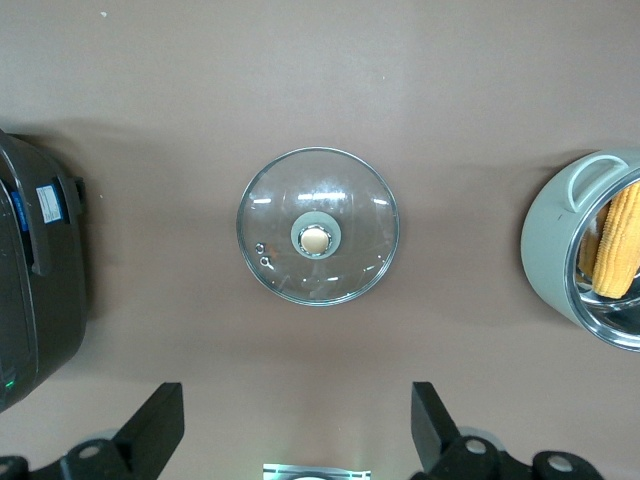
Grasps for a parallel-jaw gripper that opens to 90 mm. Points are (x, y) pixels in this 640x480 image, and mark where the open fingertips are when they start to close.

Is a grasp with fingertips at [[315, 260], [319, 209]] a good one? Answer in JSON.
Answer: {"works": true}

